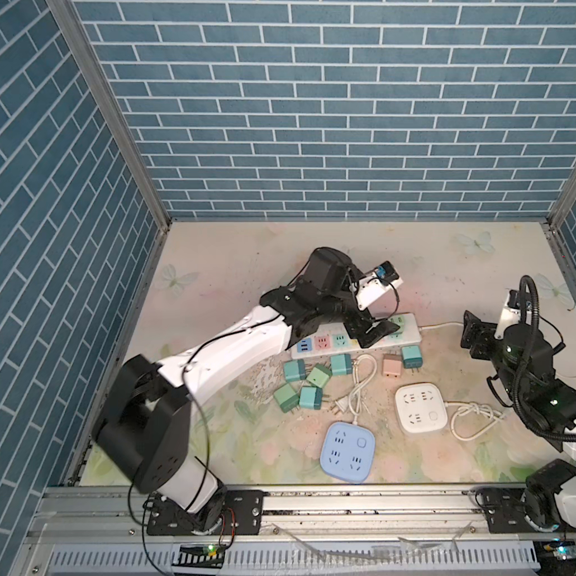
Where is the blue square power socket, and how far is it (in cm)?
(347, 453), 79.6 cm
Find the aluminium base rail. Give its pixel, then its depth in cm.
(321, 530), 74.5 cm
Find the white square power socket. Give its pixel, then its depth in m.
(421, 406), 0.857 m
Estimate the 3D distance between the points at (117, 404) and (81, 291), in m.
0.535
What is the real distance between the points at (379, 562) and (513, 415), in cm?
38.5
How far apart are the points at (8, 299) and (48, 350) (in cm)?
14.2
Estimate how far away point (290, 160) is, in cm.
110.8
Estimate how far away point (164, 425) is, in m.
0.425
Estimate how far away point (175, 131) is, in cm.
103.5
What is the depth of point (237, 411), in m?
0.878
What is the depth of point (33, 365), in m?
0.743
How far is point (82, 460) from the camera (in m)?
0.837
